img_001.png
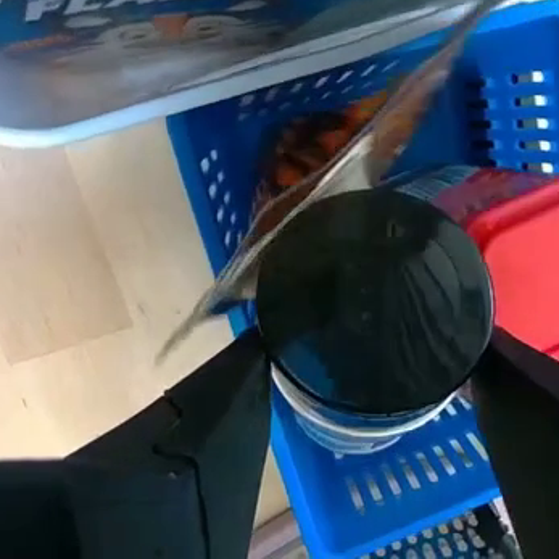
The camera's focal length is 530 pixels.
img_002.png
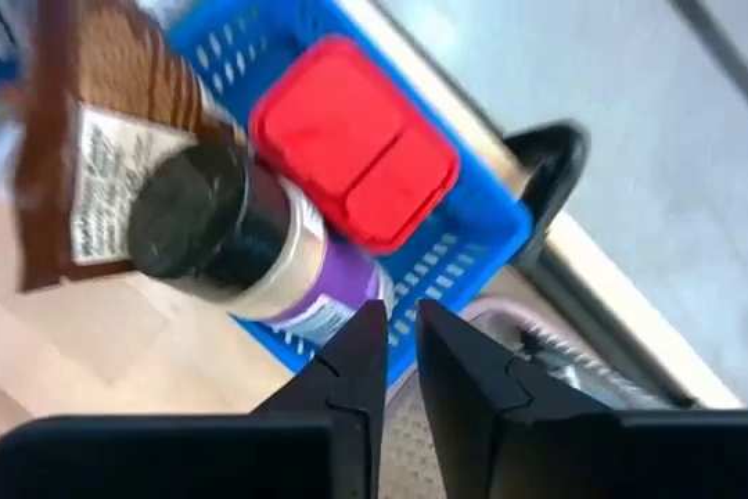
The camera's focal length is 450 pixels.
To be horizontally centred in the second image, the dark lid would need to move right.
